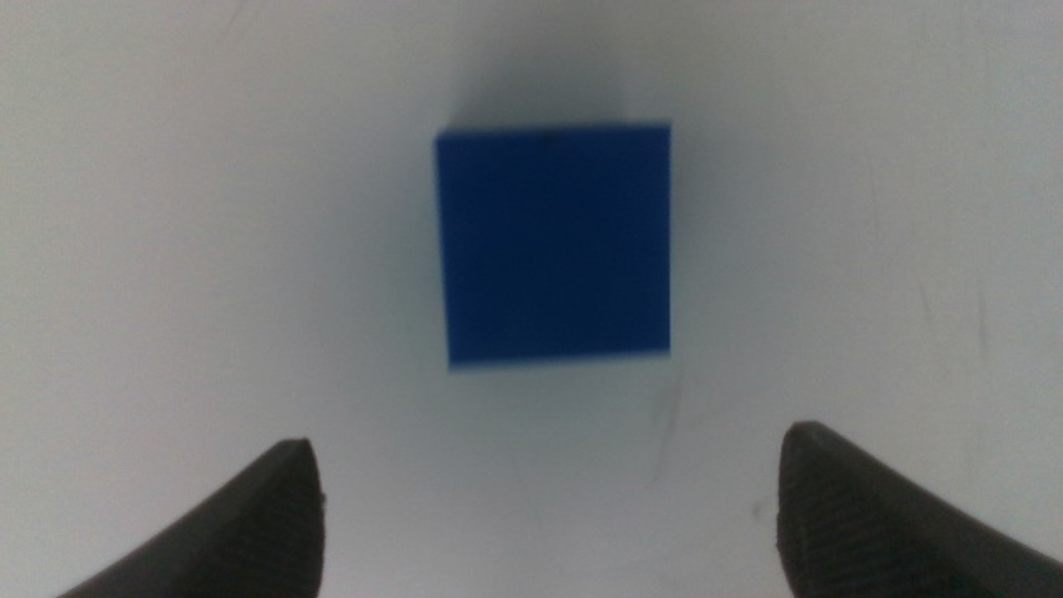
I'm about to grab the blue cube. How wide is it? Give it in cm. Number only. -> 5
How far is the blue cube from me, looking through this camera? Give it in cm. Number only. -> 16
